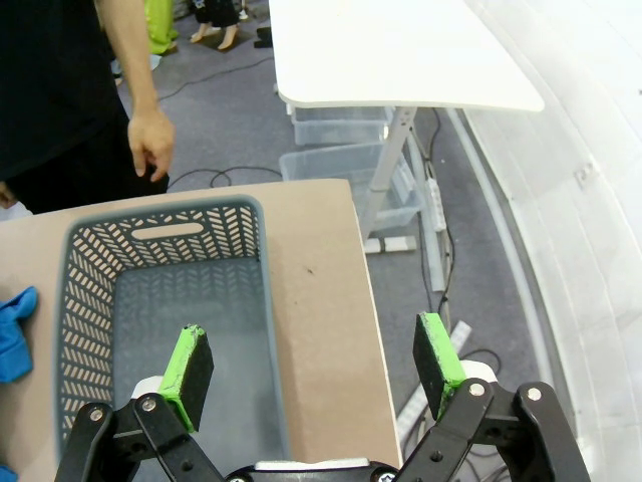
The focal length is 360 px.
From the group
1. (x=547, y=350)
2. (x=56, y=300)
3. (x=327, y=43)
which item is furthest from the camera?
(x=547, y=350)

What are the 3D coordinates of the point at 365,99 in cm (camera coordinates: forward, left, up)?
(61.5, -8.0, 26.9)

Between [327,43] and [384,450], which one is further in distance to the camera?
[327,43]

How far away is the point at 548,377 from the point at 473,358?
36.9 cm

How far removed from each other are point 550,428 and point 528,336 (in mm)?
1569

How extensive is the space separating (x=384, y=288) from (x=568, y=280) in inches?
30.03

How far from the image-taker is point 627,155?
0.847 m

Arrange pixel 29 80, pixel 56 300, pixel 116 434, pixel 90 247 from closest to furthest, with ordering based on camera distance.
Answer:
pixel 116 434
pixel 56 300
pixel 90 247
pixel 29 80

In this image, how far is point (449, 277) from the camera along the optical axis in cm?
147.0

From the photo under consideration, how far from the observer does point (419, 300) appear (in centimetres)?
142.3

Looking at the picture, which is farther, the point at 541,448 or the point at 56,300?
the point at 56,300

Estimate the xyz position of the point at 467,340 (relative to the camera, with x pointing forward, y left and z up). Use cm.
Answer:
(135.6, -58.8, -36.2)

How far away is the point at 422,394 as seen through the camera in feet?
4.152

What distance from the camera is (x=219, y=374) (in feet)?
1.302

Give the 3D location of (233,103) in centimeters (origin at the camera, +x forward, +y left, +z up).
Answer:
(182.4, 47.1, 78.6)

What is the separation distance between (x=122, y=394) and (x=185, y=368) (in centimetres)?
35.3

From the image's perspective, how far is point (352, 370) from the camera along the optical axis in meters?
0.408

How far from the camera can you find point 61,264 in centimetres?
31.0

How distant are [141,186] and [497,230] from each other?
1.482m

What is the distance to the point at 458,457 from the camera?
0.223 feet

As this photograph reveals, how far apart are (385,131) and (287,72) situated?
3.635 feet

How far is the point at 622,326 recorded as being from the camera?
36.64 inches

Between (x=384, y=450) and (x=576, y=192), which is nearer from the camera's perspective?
(x=384, y=450)
